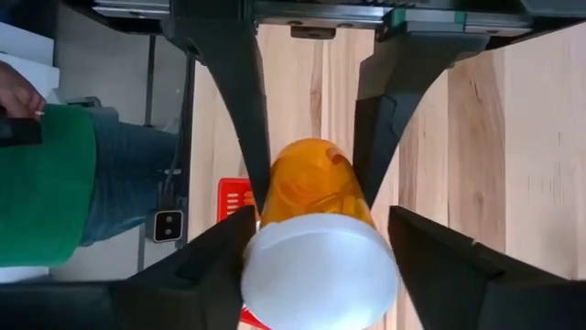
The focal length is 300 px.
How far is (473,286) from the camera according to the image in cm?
6.2

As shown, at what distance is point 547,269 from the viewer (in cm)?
23.1

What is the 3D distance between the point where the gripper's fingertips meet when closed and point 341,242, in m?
0.035

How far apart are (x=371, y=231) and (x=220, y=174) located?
14.64 inches

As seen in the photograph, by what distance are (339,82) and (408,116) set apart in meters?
0.235

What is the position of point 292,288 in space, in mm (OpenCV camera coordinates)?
(-1, 32, 78)

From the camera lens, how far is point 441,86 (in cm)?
28.0

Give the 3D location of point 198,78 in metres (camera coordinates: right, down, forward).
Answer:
(-0.154, -0.138, 0.466)

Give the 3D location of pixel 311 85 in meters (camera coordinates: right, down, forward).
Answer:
(0.018, -0.096, 0.355)

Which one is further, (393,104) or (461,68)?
(461,68)

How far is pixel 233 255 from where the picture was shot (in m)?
0.079

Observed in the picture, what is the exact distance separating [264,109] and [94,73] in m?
2.706

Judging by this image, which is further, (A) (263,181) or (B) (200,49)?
(A) (263,181)

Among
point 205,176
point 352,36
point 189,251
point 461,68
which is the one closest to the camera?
point 189,251

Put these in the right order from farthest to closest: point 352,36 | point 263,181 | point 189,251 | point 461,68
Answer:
point 352,36 > point 461,68 > point 263,181 > point 189,251

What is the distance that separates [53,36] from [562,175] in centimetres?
371.0

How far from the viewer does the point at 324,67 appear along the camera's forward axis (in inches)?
13.70

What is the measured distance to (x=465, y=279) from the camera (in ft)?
0.213

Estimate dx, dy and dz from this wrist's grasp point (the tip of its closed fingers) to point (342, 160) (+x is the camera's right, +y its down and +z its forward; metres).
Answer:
(0.008, -0.021, 0.009)

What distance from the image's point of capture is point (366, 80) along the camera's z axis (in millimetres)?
132

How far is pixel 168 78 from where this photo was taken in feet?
5.810

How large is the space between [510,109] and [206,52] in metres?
0.261

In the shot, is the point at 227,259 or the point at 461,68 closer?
the point at 227,259

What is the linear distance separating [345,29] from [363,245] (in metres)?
0.317

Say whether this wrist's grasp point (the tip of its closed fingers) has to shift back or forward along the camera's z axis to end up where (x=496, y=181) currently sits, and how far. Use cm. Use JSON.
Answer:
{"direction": "forward", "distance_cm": 14.3}

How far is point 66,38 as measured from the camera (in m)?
2.575

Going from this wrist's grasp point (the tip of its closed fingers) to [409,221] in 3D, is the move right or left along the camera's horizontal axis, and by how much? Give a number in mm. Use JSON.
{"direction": "right", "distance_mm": 24}
